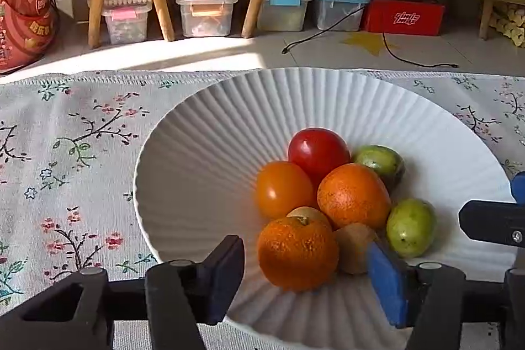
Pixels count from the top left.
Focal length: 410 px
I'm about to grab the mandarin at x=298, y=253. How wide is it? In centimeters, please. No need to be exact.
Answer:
4 cm.
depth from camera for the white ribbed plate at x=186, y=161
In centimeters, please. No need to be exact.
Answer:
22 cm.
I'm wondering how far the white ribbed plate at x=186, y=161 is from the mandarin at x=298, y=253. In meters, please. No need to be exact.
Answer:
0.09 m.
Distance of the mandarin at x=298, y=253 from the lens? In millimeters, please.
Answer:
167 mm.
